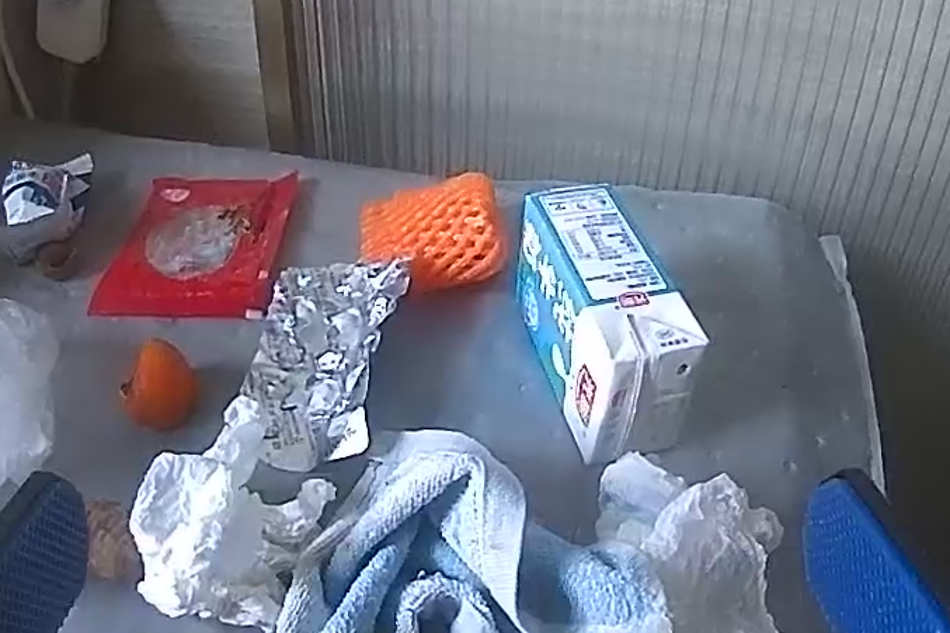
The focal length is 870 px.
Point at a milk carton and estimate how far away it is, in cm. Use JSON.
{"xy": [613, 329], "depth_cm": 31.1}
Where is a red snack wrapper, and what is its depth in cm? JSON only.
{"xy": [201, 246], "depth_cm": 43.8}
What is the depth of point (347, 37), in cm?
54.2
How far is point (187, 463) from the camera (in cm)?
28.4
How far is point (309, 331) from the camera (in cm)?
39.1
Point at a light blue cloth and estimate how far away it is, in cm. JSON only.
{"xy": [434, 538], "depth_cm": 29.0}
